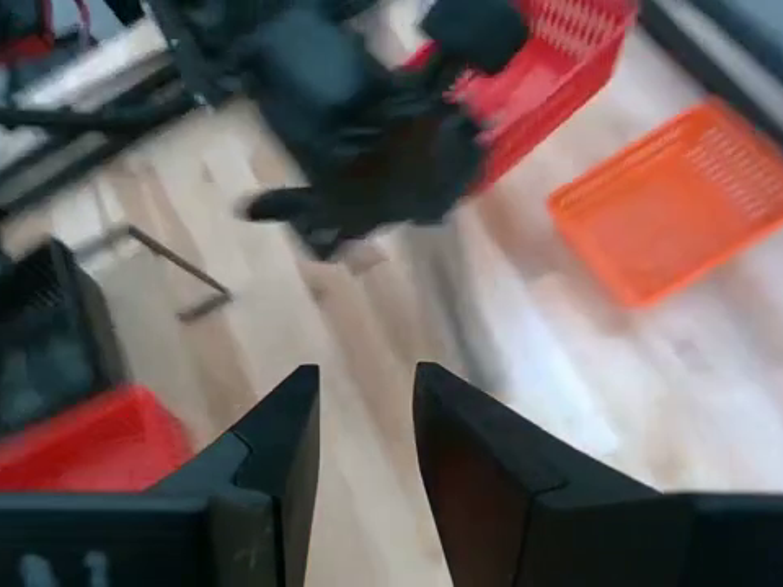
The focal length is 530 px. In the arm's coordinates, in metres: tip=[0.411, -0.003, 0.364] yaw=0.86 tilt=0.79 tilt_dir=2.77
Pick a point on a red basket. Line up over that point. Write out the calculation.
Red basket: at (575, 41)
Going straight down, the gripper lands at: (466, 474)
Offset right in the picture ≈ 0.116 m
Offset up in the picture ≈ 0.299 m
Picture right, in the arm's axes = (cos(yaw), sin(yaw)) = (cos(0.86), sin(0.86)) = (0.652, 0.758)
Picture up, in the arm's axes = (-sin(yaw), cos(yaw)) = (-0.758, 0.652)
Move = offset right × picture right + offset up × picture up = 0.116 × (0.652, 0.758) + 0.299 × (-0.758, 0.652) = (-0.151, 0.283) m
Goal = tip + move = (0.411, -0.003) + (-0.151, 0.283) = (0.260, 0.280) m
Length of the move = √((-0.151)² + 0.283²) = 0.321 m
Lined up before the move (within 0.02 m)? 0.321 ≥ 0.02, so no
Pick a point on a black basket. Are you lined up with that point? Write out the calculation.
Black basket: at (12, 356)
Going straight down, the gripper lands at: (466, 474)
Offset right in the picture ≈ -0.304 m
Offset up in the picture ≈ 0.075 m
Picture right, in the arm's axes = (cos(yaw), sin(yaw)) = (cos(0.86), sin(0.86)) = (0.652, 0.758)
Picture up, in the arm's axes = (-sin(yaw), cos(yaw)) = (-0.758, 0.652)
Move = offset right × picture right + offset up × picture up = -0.304 × (0.652, 0.758) + 0.075 × (-0.758, 0.652) = (-0.255, -0.182) m
Goal = tip + move = (0.411, -0.003) + (-0.255, -0.182) = (0.156, -0.185) m
Length of the move = √((-0.255)² + (-0.182)²) = 0.313 m
Lined up (within 0.02 m)? 0.313 ≥ 0.02, so no
